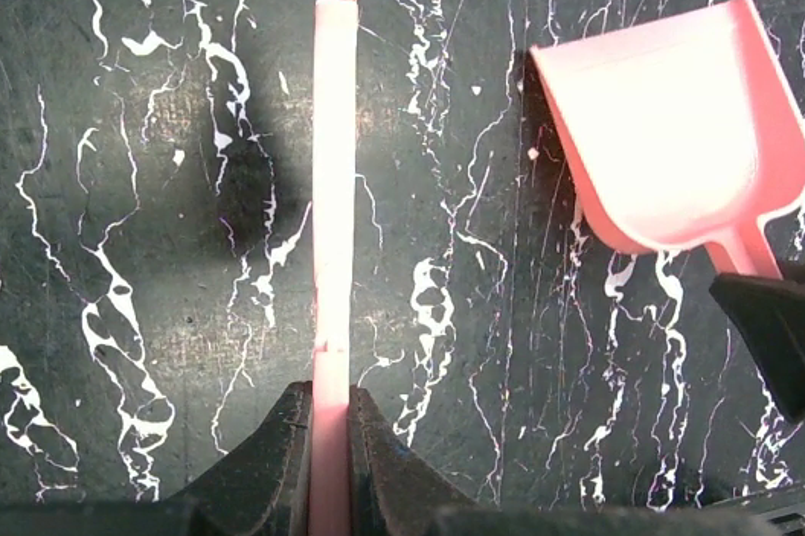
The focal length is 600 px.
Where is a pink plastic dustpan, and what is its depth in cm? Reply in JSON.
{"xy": [686, 139], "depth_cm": 34.4}
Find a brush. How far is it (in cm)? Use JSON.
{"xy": [337, 9], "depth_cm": 14.7}
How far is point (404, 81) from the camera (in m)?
0.29
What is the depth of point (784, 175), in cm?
33.2
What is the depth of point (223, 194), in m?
0.28
